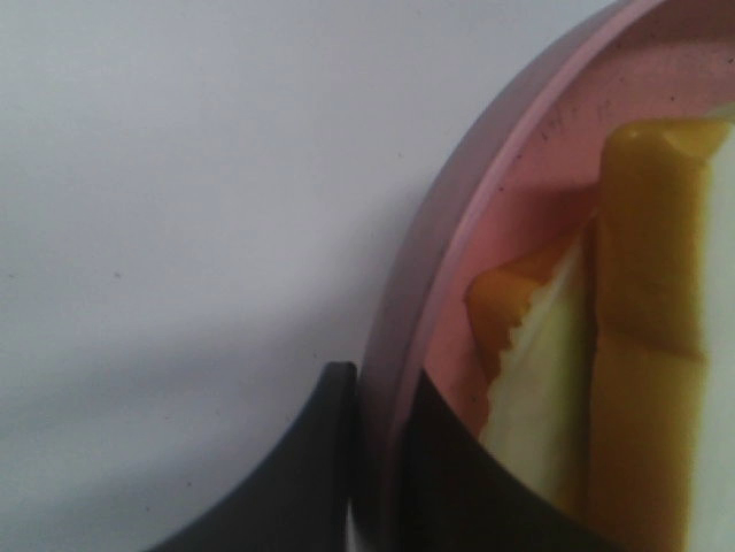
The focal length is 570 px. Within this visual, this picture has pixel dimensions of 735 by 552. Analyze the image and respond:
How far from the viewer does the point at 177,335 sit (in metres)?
0.209

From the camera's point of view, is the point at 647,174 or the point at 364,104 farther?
the point at 364,104

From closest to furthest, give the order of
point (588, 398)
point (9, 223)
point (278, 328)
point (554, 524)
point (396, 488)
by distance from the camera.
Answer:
point (554, 524) → point (396, 488) → point (588, 398) → point (9, 223) → point (278, 328)

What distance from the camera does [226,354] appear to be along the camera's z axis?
21.7 cm

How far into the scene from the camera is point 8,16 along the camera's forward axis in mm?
183

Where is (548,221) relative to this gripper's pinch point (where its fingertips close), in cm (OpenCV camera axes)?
(3.9, -3.9, 0.4)

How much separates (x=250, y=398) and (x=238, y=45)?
0.133m

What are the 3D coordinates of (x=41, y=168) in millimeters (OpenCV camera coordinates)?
(-106, -28, 189)

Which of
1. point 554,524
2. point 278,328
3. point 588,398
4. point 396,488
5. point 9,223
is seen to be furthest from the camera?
point 278,328

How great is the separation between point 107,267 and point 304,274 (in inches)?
2.80

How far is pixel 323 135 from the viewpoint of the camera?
0.230 meters

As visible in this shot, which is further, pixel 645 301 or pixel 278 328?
pixel 278 328

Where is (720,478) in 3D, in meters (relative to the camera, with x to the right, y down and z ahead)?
(0.060, 0.038, 0.099)

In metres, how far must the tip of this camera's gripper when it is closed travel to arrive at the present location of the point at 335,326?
0.116

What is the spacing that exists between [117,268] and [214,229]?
0.035 metres

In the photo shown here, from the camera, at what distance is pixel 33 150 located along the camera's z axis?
0.188 meters

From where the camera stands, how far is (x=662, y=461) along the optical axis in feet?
0.325

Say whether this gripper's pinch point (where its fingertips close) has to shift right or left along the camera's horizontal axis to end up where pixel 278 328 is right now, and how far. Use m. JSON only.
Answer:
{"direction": "left", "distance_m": 0.035}

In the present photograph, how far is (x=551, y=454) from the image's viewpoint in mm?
116

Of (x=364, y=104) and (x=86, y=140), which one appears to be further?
(x=364, y=104)

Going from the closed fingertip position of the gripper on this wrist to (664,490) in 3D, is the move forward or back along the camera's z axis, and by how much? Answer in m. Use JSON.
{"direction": "back", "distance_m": 0.021}

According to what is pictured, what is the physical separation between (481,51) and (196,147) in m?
0.135

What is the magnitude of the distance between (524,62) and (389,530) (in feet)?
0.776

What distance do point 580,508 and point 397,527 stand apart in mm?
48

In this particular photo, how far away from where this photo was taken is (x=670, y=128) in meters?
0.097

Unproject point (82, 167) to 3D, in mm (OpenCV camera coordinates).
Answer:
(-95, -29, 194)

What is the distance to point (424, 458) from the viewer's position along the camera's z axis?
80mm
